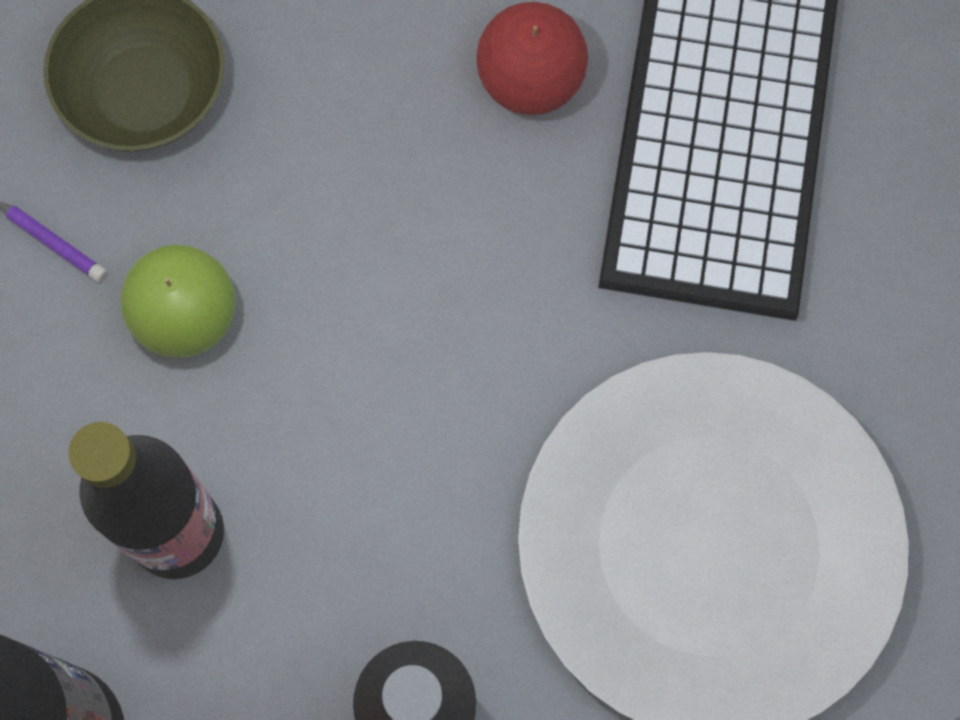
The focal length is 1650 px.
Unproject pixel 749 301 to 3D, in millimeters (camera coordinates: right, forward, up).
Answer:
(174, 1063, 38)

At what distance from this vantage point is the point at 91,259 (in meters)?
1.073

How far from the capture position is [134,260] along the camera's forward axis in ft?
3.544

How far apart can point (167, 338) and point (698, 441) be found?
1.111 ft

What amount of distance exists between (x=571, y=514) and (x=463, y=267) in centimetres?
17.9

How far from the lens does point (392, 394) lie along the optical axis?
1.058m

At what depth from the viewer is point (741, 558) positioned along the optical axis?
3.373ft

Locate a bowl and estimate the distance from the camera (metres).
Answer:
(133,71), 1.112 metres

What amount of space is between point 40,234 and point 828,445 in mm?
524

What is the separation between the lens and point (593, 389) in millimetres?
1038

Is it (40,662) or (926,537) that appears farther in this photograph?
(926,537)

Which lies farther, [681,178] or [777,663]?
[681,178]

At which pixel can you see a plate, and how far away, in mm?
(713, 542), 1031 mm

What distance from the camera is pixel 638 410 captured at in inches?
41.09

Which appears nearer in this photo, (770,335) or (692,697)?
(692,697)

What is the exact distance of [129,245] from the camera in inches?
42.63

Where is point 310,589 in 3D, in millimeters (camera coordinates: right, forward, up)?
(-105, 1023, -142)

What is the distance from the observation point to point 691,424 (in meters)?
1.048

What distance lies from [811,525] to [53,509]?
475 millimetres
